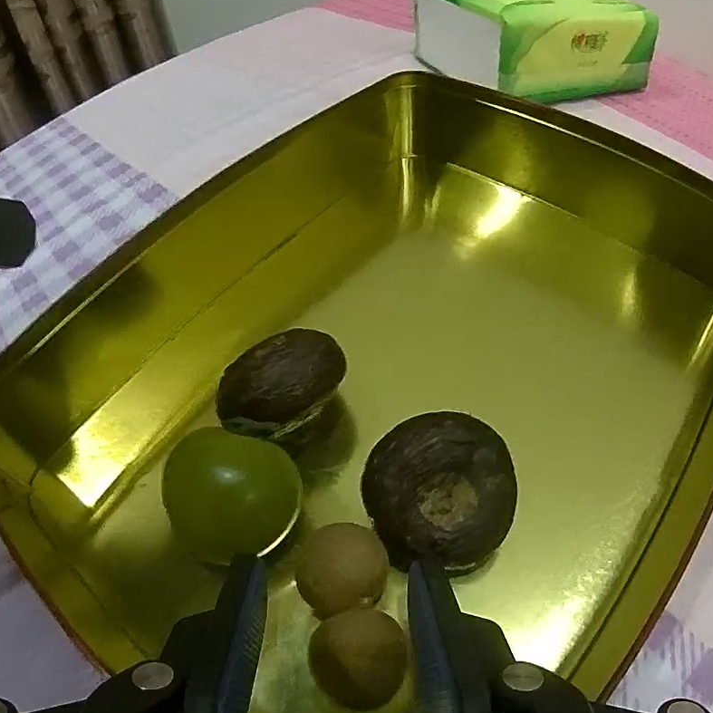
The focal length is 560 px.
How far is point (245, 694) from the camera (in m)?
0.088
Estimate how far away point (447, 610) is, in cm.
9.5
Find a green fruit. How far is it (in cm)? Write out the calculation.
Pixel: (232, 493)
Opposite edges: (161, 481), (296, 518)
Apparent span = sqrt((296 - 161)**2 + (518 - 481)**2) = 140 px
Actual span ~ 3.7 cm
Depth = focal length * actual span / apparent span = 560 * 3.7 / 140 = 14.8 cm
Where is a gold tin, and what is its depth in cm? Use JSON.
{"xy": [602, 174], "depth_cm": 18.8}
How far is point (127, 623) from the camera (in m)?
0.149
